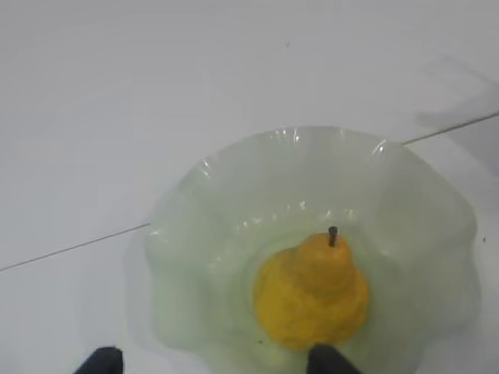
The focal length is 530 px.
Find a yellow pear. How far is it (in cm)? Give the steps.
Location: (309, 287)
Opposite edges: (259, 322), (359, 272)
Apparent size = sqrt((359 - 259)**2 + (322 - 272)**2) = 112 px
Actual size ~ 7.1 cm
Depth = focal length * actual size / apparent size = 530 * 7.1 / 112 = 33.6 cm
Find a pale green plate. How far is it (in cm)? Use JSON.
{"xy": [281, 185], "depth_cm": 42.5}
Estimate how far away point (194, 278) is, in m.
0.396
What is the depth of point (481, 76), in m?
0.484
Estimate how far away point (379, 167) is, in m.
0.395
